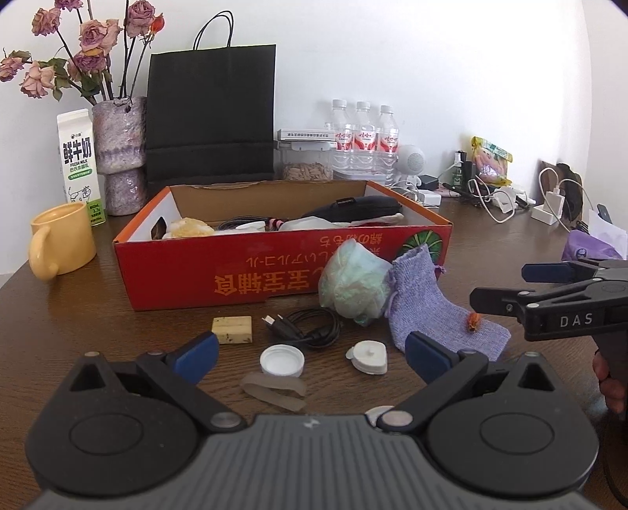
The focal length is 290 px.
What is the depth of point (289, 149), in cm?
52.9
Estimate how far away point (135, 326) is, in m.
0.221
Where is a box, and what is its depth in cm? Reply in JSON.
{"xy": [256, 266], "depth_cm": 24.3}
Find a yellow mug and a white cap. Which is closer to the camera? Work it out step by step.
Yellow mug: at (62, 246), depth: about 27.4 cm
White cap: at (280, 360), depth: about 19.0 cm
Comparison: 19.0 < 27.4
Closer to the camera: white cap
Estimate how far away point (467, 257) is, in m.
0.384
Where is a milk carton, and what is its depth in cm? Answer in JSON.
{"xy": [75, 158], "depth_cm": 37.5}
